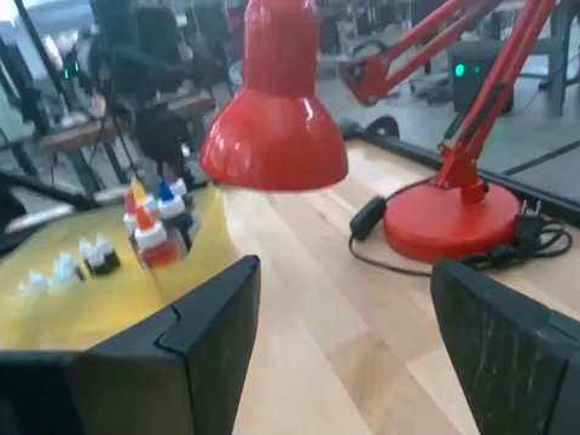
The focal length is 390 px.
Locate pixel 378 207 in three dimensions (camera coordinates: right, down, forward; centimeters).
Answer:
(10.5, -1.2, 45.7)

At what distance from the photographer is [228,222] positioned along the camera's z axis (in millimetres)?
574

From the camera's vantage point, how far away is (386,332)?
31.4 centimetres

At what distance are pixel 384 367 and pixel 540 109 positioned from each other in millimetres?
3582

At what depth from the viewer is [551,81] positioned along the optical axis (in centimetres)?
281.0

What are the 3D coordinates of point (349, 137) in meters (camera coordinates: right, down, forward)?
(0.122, -0.163, 0.790)

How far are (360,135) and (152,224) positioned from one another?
0.498 meters

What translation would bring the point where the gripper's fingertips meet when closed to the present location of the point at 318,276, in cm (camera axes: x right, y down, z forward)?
(1.4, 4.3, 29.7)

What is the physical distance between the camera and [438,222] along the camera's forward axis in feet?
1.287

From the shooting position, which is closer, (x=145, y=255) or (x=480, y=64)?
(x=145, y=255)

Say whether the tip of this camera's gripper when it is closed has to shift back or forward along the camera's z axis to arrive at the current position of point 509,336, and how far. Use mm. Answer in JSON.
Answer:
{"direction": "back", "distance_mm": 39}

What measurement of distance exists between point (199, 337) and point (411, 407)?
0.233 m

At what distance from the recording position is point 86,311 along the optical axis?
0.422 metres

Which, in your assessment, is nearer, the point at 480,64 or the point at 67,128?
the point at 67,128

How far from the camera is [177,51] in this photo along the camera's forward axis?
53.5 cm

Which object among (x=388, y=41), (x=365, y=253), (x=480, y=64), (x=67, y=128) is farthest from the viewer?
(x=480, y=64)

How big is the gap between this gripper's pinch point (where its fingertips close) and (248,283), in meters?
0.031

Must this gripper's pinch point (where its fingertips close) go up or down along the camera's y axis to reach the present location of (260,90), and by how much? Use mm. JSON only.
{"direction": "up", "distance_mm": 108}

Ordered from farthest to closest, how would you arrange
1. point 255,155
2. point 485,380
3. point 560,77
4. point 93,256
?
point 560,77 > point 93,256 > point 255,155 > point 485,380

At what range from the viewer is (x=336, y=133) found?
0.294 m

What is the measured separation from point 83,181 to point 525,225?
1.958 meters

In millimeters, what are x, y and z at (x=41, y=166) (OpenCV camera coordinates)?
(-1214, -251, 1965)

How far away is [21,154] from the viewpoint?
6.201ft

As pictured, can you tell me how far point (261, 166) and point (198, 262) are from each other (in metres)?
0.169

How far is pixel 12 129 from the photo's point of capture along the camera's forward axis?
1.972 meters

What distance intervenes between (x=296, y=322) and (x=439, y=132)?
3211 millimetres

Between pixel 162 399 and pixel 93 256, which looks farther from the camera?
pixel 93 256
